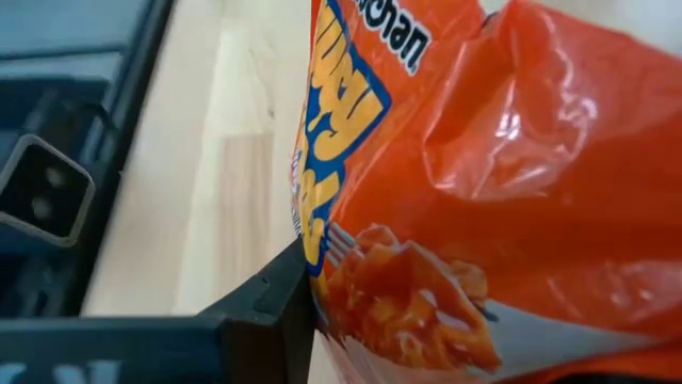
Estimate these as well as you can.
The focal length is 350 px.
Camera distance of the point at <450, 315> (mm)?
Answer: 57
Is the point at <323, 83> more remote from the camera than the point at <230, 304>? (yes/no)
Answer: yes
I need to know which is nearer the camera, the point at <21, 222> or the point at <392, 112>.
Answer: point at <392, 112>
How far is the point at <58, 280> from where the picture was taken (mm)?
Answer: 171
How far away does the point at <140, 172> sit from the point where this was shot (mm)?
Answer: 215
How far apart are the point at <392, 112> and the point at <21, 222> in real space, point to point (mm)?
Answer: 177
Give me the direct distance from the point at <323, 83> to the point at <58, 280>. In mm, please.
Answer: 176
